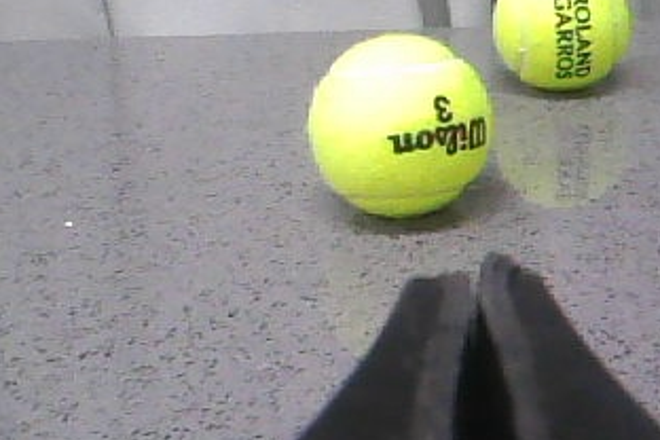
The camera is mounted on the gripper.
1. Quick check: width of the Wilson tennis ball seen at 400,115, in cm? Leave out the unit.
6.4
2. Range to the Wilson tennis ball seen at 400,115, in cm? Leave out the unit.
35.6
